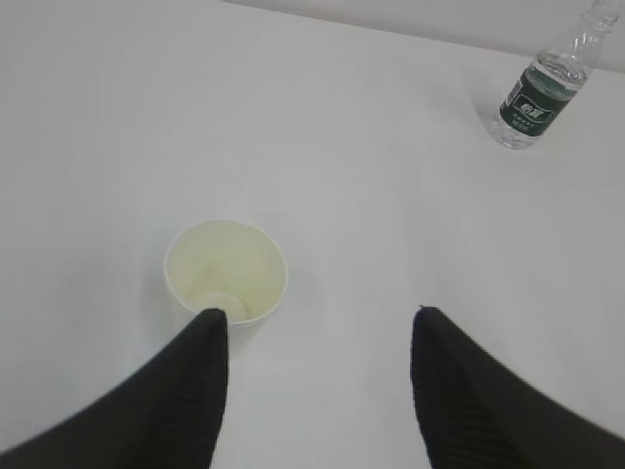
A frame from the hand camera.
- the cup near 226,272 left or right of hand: left
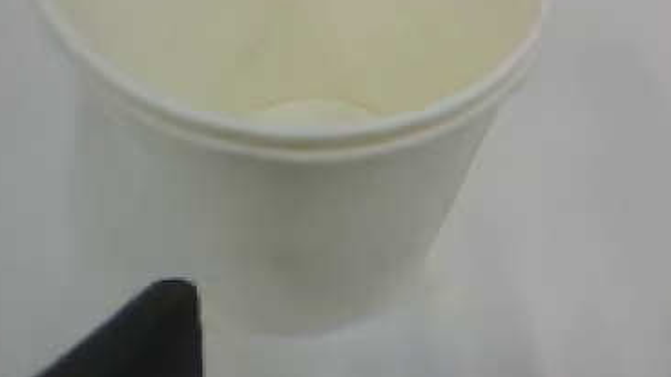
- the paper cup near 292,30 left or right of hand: left
